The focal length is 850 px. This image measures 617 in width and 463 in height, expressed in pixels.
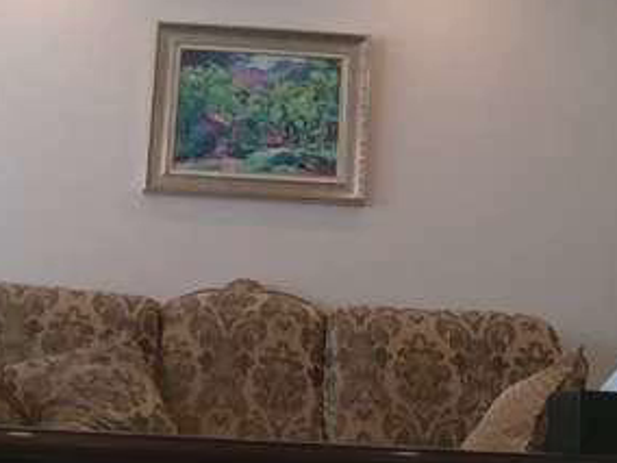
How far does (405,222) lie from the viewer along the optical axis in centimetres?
316.7

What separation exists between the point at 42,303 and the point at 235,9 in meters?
1.367

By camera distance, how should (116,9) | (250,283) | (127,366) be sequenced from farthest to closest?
1. (116,9)
2. (250,283)
3. (127,366)

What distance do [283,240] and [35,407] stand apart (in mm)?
1137

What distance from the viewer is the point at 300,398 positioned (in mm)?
2663

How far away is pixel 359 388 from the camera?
2.666m

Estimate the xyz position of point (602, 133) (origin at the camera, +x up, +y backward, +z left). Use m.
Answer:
(0.364, -3.314, -1.106)

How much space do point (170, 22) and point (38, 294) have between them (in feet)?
3.877

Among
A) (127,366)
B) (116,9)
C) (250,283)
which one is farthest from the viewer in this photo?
(116,9)

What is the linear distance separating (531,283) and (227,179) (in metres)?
1.175

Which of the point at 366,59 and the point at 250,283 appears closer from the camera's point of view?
the point at 250,283

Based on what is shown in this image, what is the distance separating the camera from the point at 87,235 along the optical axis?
3.056 m

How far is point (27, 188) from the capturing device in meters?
3.078

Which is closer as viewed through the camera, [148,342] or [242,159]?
[148,342]

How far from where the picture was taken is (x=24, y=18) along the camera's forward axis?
3234 millimetres

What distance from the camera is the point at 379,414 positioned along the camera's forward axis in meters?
2.626

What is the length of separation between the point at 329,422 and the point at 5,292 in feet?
3.689

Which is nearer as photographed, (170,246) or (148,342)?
(148,342)

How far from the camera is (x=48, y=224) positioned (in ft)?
10.019

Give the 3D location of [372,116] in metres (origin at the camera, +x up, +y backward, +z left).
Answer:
(0.427, -3.256, -0.235)

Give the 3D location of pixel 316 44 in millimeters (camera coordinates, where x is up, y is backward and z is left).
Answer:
(701, -3287, -24)

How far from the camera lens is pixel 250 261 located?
10.126 feet

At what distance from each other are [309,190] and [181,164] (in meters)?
0.481
